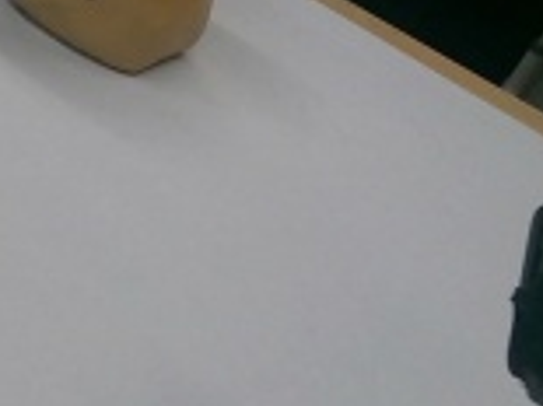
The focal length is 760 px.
1. Give the depth of the surface at 5,386 relative to the camera. Give it in millimeters. No need to be exact. Just the number.
161
2. From the camera, how far is the surface at 250,29? Give it in millimeters. No need to be exact. Just the number.
383
3. What's the 3D distance the surface at 5,386 to the surface at 250,29? Give it in millimeters. No need to be exact. Just the number.
260
4. I'd like the distance from the camera to the surface at 197,278. Give it in millimeters. No need to be exact. Just the number.
219
5. Tell me if the surface at 537,159 is beyond 180 mm from the camera. (yes/no)
Yes.
6. Which is more close to camera, the surface at 306,103 or the surface at 180,397?
surface at 180,397
7. What distance separates the surface at 75,386 from the camera? Give it in millimeters. No need to be exact. Just the number.
170
8. Using depth, how far is the surface at 197,278 from the surface at 306,103? Give it in millimeters. No need to be exact. Just the number.
143
